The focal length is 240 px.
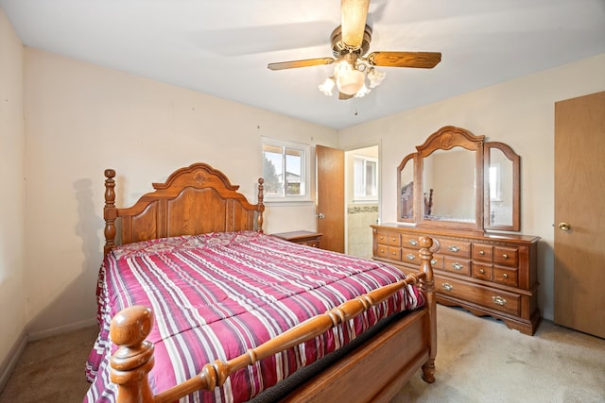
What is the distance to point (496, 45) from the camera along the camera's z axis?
207cm

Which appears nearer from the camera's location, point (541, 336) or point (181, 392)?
point (181, 392)

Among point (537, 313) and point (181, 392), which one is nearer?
point (181, 392)

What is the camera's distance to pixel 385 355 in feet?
4.27

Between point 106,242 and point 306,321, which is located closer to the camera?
point 306,321

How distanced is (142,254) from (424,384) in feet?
7.78

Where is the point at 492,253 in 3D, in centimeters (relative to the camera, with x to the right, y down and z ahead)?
(190, 52, 244)

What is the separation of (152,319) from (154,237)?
225cm

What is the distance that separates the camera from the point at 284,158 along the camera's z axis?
384 cm

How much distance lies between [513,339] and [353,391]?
196 cm

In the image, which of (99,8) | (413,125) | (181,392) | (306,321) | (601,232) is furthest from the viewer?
(413,125)

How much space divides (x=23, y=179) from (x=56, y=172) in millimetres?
214

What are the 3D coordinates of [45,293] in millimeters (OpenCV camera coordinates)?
(-2287, 817, 2178)

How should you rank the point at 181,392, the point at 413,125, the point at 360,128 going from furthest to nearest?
the point at 360,128 > the point at 413,125 > the point at 181,392

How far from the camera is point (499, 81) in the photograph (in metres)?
2.69

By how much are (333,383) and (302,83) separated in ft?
8.80

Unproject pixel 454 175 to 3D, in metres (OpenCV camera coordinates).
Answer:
(1.90, -0.33, 3.06)

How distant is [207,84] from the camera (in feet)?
9.15

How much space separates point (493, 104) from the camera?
2766mm

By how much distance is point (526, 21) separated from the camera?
5.87ft

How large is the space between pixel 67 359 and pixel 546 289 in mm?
4300

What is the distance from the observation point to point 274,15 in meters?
1.72

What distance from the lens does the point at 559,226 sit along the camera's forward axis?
2312 millimetres
